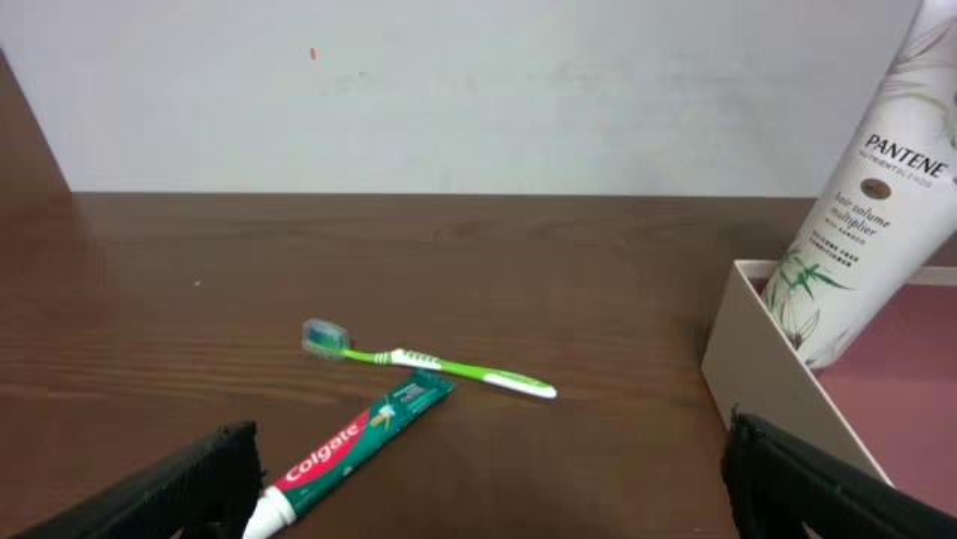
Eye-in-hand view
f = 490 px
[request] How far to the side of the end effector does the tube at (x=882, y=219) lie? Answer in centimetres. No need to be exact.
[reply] Measured left/right from the fingertips, the tube at (x=882, y=219) sits 18 cm right.
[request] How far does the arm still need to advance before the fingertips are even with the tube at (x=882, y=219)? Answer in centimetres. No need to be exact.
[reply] The along-axis distance from the fingertips to the tube at (x=882, y=219) works out to 13 cm.
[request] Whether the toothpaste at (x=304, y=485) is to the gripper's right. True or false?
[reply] false
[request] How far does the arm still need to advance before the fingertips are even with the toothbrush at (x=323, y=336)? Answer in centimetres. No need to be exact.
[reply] The forward offset of the toothbrush at (x=323, y=336) from the gripper's fingertips along the gripper's axis is 23 cm.
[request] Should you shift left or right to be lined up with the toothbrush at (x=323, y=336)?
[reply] To center on the toothbrush at (x=323, y=336), the arm must translate left.
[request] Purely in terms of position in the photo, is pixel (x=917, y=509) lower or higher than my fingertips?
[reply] In the photo, pixel (x=917, y=509) appears lower than the fingertips.
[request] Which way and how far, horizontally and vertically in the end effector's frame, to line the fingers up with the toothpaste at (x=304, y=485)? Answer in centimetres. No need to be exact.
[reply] To line the gripper up with the toothpaste at (x=304, y=485) in its own frame, it should move 9 cm left and 14 cm down.
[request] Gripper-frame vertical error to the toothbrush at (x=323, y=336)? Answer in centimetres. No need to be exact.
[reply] The gripper's vertical error to the toothbrush at (x=323, y=336), expressed in its own frame, is 13 cm down.
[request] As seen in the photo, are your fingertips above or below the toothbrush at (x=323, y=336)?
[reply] In the photo, the fingertips are below the toothbrush at (x=323, y=336).
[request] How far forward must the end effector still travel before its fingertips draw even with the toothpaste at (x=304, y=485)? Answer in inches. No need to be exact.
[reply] Depth-wise, along the approach, the toothpaste at (x=304, y=485) lies in front of the fingers by 4 in.
